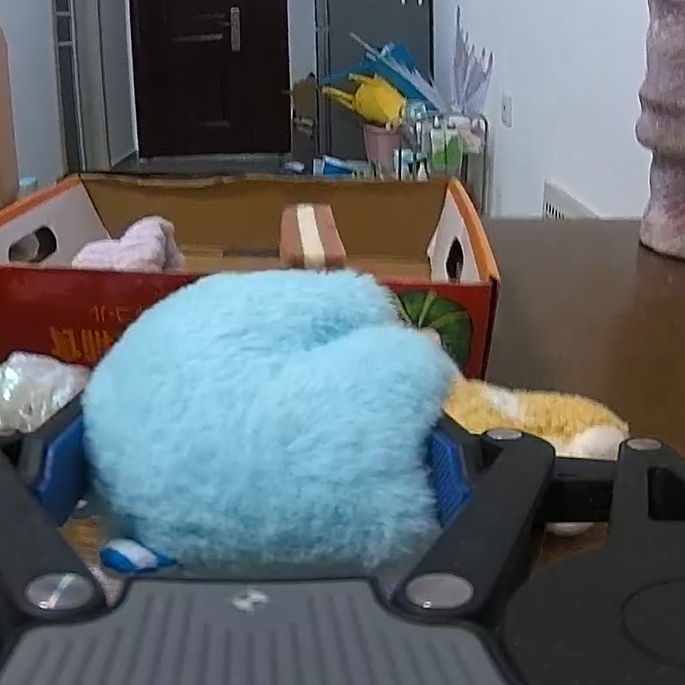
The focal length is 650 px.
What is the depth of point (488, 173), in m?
2.027
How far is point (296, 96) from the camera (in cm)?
429.3
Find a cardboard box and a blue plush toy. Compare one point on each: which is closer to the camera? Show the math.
Cardboard box: at (43, 310), depth ~ 34.8 cm
Blue plush toy: at (260, 423), depth ~ 10.8 cm
Compare the depths: 10.8 < 34.8
Closer: blue plush toy
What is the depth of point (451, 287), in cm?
29.8
